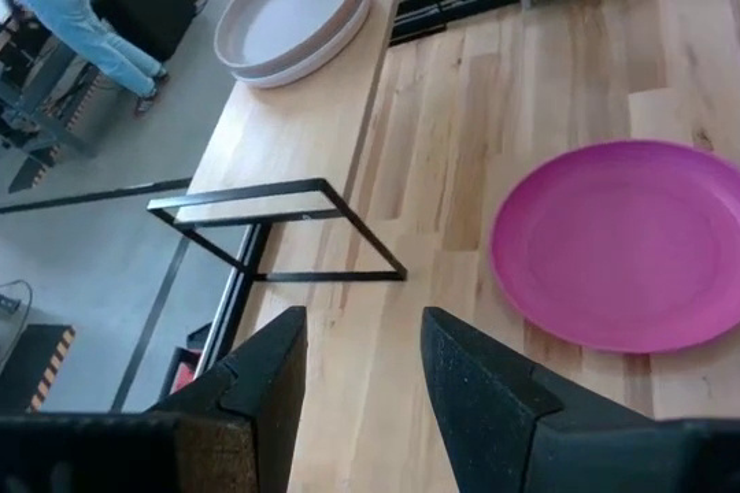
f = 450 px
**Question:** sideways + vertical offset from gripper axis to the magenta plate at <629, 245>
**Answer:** 24.1 centimeters to the right, then 6.7 centimeters down

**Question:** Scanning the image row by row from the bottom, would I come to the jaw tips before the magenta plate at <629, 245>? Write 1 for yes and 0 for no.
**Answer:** 1

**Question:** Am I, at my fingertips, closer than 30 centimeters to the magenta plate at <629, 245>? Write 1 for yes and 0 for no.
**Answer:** 0

